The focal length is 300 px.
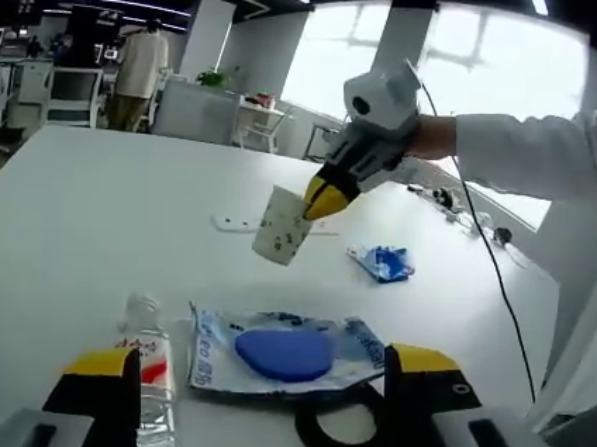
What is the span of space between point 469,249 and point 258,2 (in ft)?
18.61

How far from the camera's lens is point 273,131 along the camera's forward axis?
2.81 m

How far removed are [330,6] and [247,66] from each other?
2.33 meters

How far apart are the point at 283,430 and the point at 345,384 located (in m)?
0.07

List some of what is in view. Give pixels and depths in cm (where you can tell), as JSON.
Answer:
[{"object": "white bench", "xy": [85, 224], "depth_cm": 35.9}, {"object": "blue-disc packet", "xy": [283, 353], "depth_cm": 28.3}, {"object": "water bottle", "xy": [148, 378]}]

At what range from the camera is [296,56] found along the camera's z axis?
4287mm

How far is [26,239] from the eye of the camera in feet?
0.89

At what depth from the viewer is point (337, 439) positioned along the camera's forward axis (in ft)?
0.73

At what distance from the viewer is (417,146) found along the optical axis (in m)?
0.33

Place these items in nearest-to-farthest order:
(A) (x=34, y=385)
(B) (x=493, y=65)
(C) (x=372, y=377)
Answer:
(A) (x=34, y=385) < (C) (x=372, y=377) < (B) (x=493, y=65)

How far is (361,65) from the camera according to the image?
331.0 centimetres

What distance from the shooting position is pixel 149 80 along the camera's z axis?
2.17 meters

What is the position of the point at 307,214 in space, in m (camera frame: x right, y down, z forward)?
(0.010, -0.010, 0.327)

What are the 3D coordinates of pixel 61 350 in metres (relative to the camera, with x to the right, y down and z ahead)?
(-0.212, 0.120, 0.187)

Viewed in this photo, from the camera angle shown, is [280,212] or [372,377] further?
[280,212]

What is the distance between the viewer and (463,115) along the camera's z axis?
0.32 m

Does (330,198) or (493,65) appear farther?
(493,65)

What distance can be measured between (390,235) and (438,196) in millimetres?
1199
